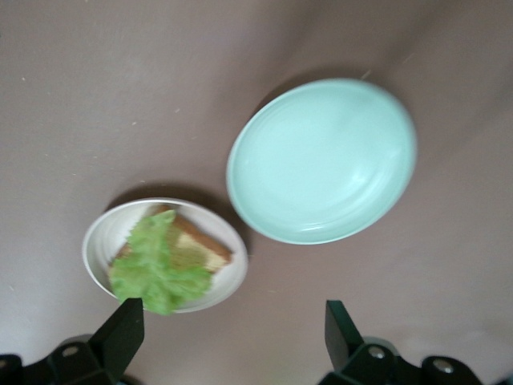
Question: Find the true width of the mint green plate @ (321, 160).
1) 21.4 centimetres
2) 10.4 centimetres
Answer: 1)

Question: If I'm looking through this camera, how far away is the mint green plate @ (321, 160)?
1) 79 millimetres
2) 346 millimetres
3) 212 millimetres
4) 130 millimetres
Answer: 2)

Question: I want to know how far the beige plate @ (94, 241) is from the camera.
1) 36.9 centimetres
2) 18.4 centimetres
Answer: 1)

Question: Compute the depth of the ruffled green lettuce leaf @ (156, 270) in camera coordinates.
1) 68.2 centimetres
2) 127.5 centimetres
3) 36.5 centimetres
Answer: 3)

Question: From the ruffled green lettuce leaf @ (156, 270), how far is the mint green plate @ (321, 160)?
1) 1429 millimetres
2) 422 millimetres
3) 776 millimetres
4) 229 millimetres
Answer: 4)

